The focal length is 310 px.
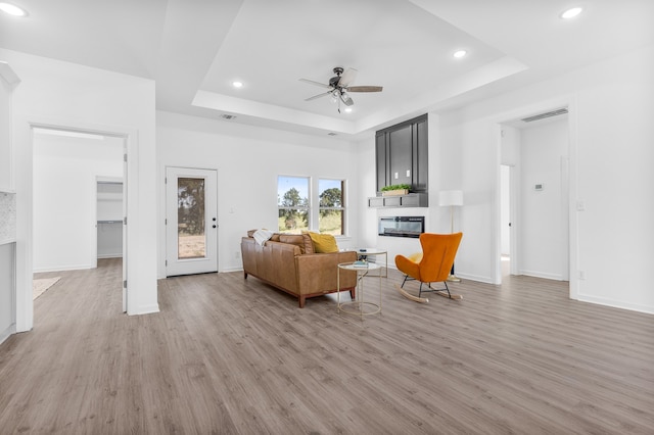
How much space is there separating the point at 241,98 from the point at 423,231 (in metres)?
4.26

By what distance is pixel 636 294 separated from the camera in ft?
12.1

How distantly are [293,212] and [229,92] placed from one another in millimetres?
2893

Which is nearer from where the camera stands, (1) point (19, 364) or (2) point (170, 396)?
(2) point (170, 396)

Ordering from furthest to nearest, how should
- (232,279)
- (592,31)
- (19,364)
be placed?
(232,279)
(592,31)
(19,364)

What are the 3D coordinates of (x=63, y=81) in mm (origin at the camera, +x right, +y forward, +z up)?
(-2842, 3393, 1474)

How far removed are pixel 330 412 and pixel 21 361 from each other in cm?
249

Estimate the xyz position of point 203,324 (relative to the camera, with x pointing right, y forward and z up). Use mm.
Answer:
(-1301, 3318, -1128)

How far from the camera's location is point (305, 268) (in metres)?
3.86

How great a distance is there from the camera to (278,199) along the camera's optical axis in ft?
23.1

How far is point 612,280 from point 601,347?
5.73 feet

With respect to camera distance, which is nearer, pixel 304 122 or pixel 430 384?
pixel 430 384

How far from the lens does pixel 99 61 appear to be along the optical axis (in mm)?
3416

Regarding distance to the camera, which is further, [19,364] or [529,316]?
[529,316]

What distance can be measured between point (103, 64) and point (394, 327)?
423 cm

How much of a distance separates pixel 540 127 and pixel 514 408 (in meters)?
5.52

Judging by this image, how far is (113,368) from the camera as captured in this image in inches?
92.9

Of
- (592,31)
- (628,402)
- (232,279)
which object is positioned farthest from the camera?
(232,279)

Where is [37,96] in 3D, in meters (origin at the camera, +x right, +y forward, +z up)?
(-3.00, 3.26, 1.26)

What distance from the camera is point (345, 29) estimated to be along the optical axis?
3588 mm

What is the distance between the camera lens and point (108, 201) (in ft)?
29.1

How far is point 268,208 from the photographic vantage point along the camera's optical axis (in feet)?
22.5

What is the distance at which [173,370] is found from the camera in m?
2.32
